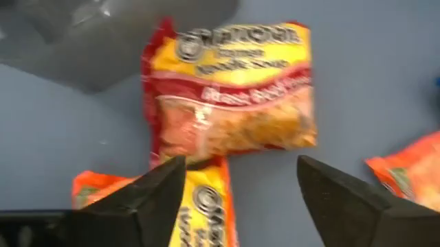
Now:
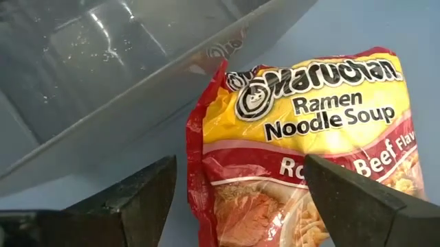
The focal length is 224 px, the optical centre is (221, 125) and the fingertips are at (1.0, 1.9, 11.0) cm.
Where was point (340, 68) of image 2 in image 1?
[254, 32]
